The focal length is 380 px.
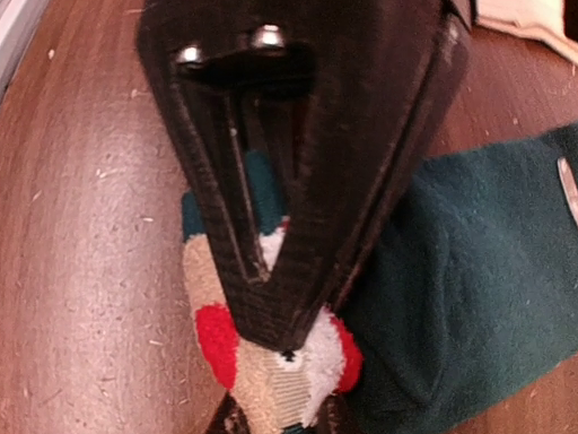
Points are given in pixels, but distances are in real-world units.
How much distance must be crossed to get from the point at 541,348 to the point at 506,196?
2.16 inches

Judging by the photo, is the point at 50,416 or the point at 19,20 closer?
the point at 50,416

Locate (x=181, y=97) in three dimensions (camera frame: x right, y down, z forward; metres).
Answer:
(-0.022, -0.024, 0.074)

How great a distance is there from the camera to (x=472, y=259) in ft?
0.357

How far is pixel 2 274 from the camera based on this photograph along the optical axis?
96 mm

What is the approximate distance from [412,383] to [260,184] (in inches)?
2.54

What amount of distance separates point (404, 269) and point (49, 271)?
104mm

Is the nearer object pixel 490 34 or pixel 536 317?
pixel 536 317

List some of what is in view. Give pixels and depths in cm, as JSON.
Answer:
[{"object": "striped sock", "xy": [289, 373], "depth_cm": 7.8}]

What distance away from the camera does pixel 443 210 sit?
113 millimetres

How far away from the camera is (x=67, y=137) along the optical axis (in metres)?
0.115

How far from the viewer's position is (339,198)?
62 millimetres

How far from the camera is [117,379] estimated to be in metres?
0.094

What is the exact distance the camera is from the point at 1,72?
119 millimetres

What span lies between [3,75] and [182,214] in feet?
0.341

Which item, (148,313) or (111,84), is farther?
(111,84)

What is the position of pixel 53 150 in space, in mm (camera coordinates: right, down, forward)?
(-80, -22, 112)

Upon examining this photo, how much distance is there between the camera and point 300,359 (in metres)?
0.080
